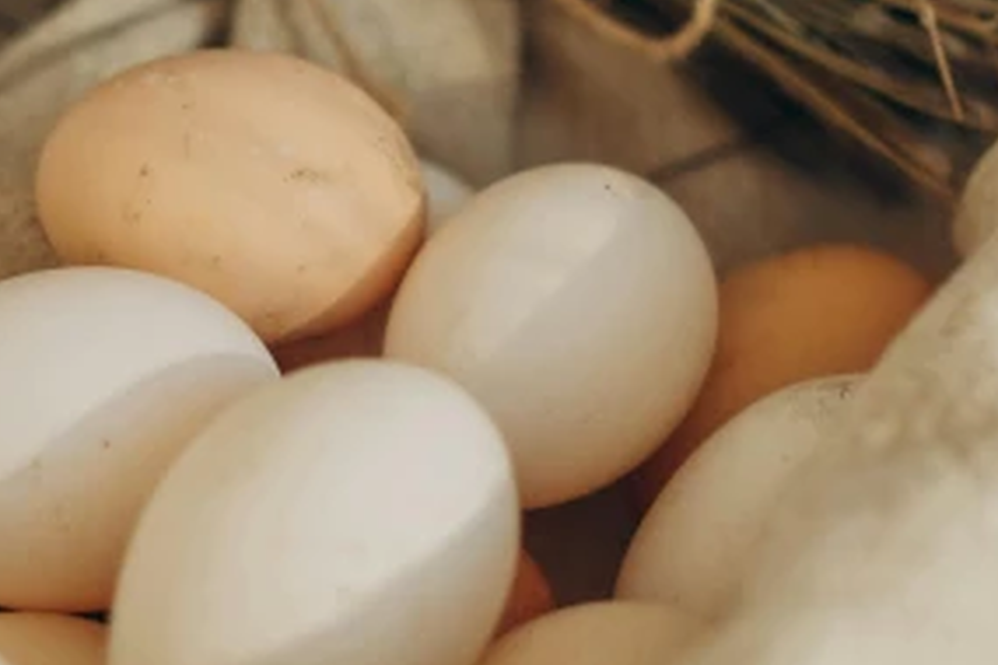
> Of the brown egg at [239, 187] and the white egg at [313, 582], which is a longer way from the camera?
brown egg
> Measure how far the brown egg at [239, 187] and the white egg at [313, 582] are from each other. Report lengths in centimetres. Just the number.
8.1
